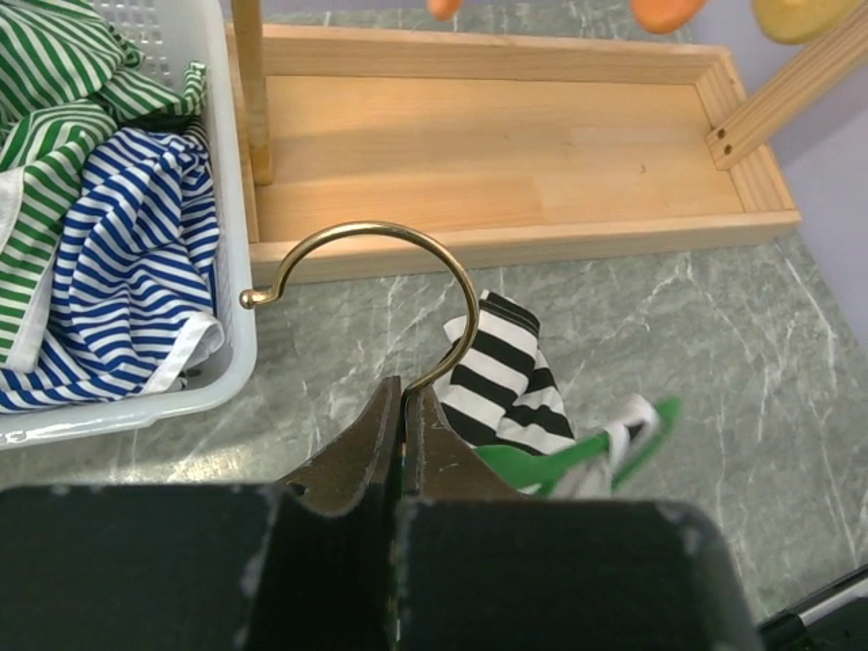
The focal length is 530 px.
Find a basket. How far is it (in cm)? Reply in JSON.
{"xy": [182, 33], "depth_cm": 42.9}
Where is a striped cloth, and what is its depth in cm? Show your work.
Location: (130, 322)
Endpoints: (100, 145), (113, 398)
Size in pixels = sqrt((113 - 100)^2 + (398 - 145)^2) = 253 px
Real size: about 15.0 cm
Distance = focal length * real size / size in pixels = 530 * 15.0 / 253 = 31.4 cm
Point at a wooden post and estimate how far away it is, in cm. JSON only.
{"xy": [836, 53], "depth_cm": 47.8}
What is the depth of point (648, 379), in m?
0.52
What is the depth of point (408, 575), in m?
0.03
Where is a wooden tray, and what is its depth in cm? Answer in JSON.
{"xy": [520, 148], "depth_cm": 56.1}
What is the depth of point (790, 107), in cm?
52.8
